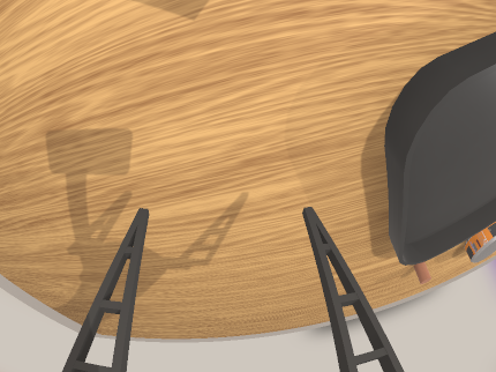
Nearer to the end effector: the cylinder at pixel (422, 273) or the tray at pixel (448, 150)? The tray
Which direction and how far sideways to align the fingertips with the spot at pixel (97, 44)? 6.9 centimetres left
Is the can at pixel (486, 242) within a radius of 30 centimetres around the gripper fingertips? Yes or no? No
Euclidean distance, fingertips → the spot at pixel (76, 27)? 12.6 centimetres
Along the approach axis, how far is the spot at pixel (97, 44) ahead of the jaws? 5.2 centimetres
